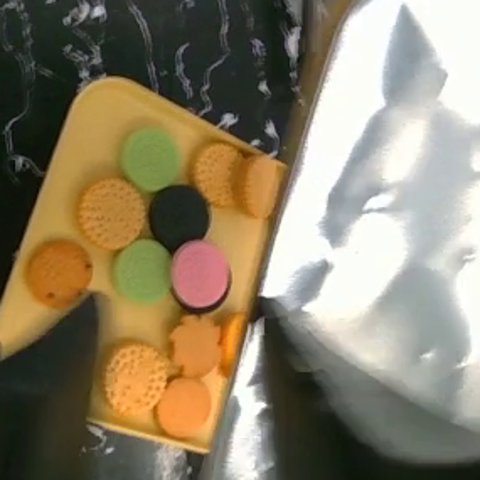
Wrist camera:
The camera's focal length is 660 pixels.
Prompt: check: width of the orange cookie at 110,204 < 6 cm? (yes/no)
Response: yes

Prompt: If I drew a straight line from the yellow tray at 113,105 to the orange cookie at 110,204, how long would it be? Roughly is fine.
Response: 7 cm

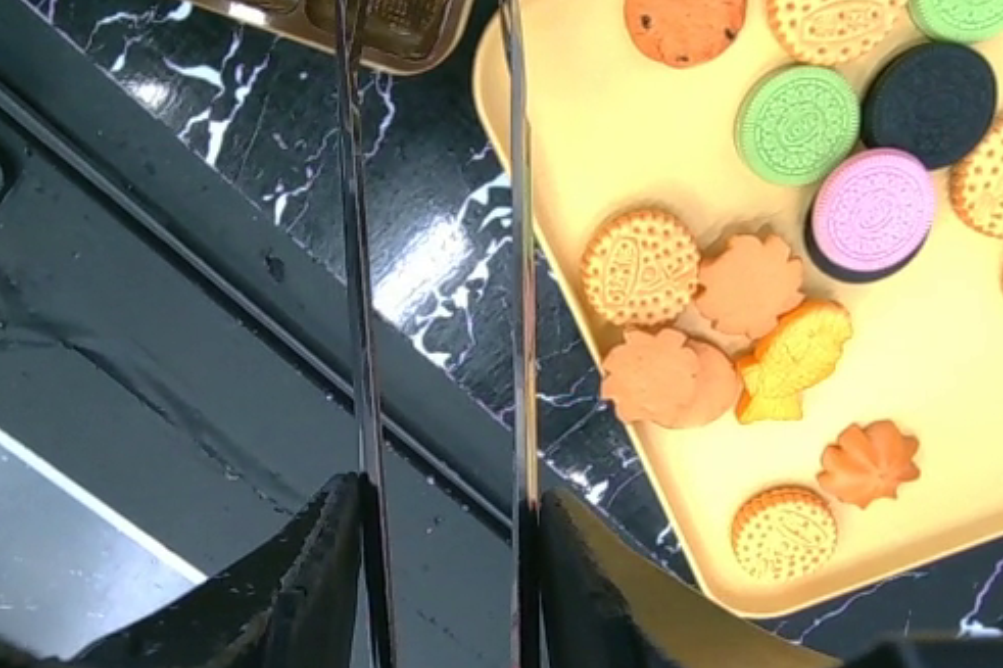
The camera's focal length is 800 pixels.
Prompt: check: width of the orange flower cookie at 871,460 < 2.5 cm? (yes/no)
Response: no

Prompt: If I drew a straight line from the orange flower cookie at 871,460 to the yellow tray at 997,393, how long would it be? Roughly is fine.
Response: 6 cm

